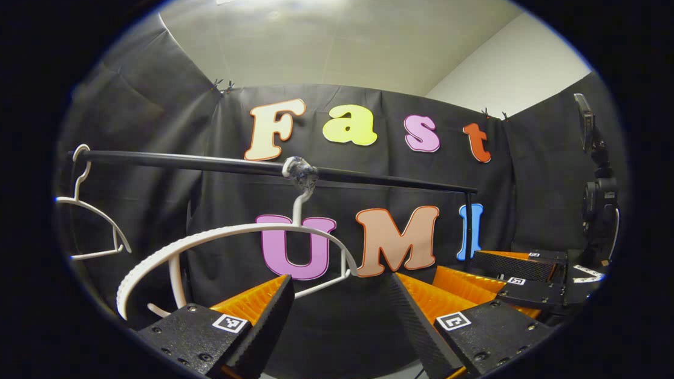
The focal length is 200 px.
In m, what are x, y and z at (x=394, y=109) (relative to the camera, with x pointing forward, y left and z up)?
(0.668, -0.223, 0.355)

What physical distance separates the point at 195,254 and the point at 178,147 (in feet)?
1.502

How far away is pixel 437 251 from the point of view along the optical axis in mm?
591

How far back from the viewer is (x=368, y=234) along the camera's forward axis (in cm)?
57.7

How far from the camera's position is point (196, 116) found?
60.0 centimetres

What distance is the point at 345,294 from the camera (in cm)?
54.7

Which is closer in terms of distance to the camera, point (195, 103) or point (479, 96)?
point (195, 103)

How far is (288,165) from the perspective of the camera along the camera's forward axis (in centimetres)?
19.3

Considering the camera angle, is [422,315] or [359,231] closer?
[422,315]

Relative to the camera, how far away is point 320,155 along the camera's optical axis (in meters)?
0.608

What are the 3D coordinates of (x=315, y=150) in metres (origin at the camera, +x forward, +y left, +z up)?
(0.612, 0.070, 0.142)

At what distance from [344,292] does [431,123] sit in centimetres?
77.7

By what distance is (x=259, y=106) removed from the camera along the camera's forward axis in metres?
0.653

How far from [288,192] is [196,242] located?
0.499 meters

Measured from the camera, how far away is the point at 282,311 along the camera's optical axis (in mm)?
95

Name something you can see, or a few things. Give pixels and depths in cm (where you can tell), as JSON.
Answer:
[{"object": "stand", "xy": [389, 180]}, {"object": "black rail", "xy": [196, 162], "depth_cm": 14.9}]

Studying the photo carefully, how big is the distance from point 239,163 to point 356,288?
571 mm

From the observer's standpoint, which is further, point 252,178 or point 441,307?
point 252,178
